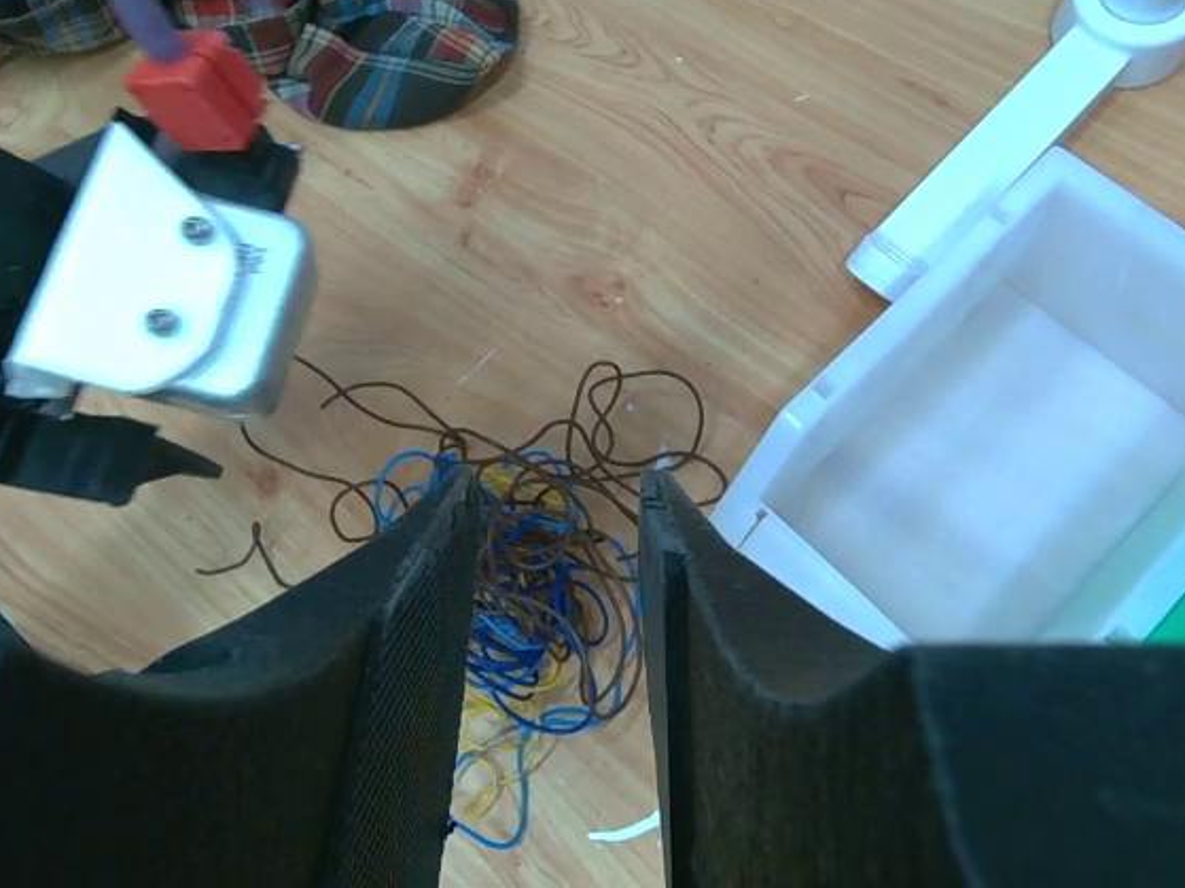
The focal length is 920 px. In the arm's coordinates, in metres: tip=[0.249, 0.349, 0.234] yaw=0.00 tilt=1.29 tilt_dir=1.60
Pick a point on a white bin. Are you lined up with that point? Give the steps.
White bin: at (1065, 401)
Going straight down, the gripper lands at: (658, 658)
Gap right in the image ≈ 0.166 m
Gap up in the image ≈ 0.094 m
Image right, in the arm's axes = (cos(yaw), sin(yaw)) = (cos(0.00), sin(0.00)) = (1.000, 0.000)
Image up, in the arm's axes = (-sin(yaw), cos(yaw)) = (0.000, 1.000)
Move = gap right × image right + gap up × image up = 0.166 × (1.000, 0.000) + 0.094 × (0.000, 1.000) = (0.166, 0.094) m
New position = tip + move = (0.249, 0.349) + (0.166, 0.094) = (0.415, 0.443) m
Length of the move = √(0.166² + 0.094²) = 0.191 m
Lined up (within 0.02 m)? 0.191 ≥ 0.02, so no
